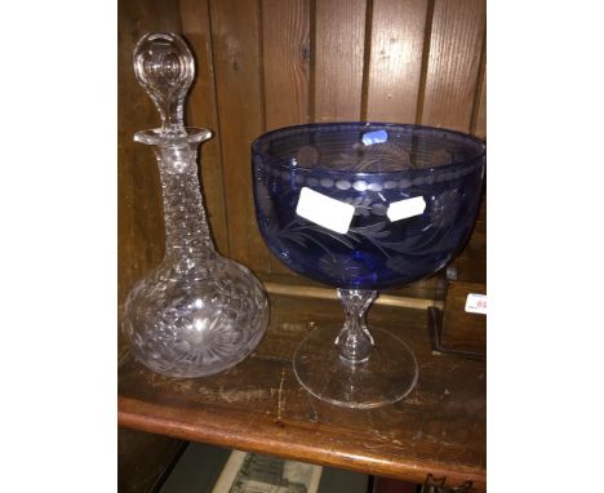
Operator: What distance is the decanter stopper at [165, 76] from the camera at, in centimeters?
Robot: 48.2 cm
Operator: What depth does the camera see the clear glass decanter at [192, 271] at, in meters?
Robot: 0.542 m
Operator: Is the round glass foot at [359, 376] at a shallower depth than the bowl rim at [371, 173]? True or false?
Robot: false
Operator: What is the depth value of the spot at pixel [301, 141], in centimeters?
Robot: 55.0 cm
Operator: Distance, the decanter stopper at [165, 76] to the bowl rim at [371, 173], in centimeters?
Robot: 19.6 cm
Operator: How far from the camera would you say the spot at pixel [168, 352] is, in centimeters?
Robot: 51.8 cm
